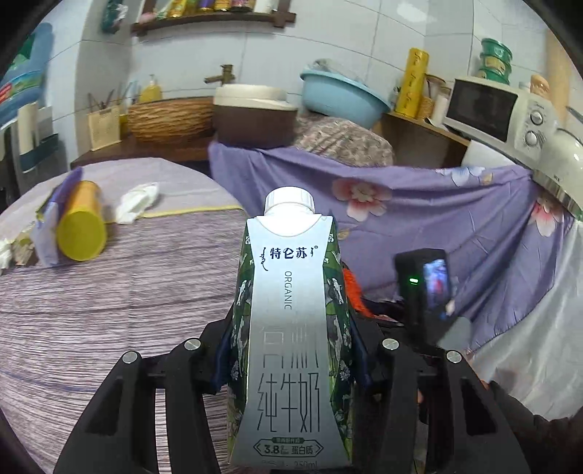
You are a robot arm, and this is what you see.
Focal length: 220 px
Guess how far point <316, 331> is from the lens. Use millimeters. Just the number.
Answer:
77
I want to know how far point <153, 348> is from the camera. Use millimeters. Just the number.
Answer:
146
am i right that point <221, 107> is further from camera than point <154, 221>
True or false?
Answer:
true
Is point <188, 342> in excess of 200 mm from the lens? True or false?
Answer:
false
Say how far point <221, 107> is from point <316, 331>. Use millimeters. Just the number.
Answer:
620
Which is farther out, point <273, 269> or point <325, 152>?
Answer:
point <325, 152>
